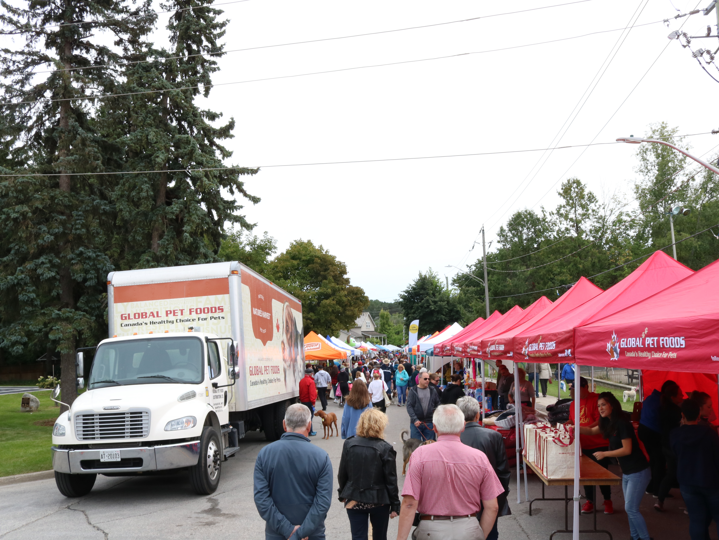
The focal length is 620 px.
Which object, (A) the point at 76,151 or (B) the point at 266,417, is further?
(A) the point at 76,151

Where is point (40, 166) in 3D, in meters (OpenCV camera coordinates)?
(-11.04, -3.57, 21.48)

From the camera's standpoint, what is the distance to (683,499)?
739 cm

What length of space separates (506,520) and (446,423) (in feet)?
14.8

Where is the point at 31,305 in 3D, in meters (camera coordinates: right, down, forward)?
(-11.12, 1.19, 21.05)

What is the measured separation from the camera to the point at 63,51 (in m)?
22.1

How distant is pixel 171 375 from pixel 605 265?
171ft

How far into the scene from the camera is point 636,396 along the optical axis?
2161 centimetres

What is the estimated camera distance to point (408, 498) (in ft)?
13.5

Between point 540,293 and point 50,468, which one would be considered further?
point 540,293

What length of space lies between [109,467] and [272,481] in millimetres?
5763

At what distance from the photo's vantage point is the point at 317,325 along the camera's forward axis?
57.6 meters

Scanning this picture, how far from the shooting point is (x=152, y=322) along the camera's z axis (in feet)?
37.8

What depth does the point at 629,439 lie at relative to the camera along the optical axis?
6.44 m

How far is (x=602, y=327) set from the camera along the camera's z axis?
227 inches

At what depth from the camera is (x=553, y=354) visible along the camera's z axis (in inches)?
265

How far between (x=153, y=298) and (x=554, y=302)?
24.8ft

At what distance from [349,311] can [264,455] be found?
5400cm

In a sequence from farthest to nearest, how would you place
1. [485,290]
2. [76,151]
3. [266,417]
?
[485,290] → [76,151] → [266,417]

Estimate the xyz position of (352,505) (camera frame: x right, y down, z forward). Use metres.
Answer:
(-0.06, 1.91, 5.04)

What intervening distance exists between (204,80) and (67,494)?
20.0 meters

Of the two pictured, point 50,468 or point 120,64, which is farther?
point 120,64

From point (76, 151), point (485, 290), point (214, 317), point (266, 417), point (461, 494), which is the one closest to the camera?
point (461, 494)
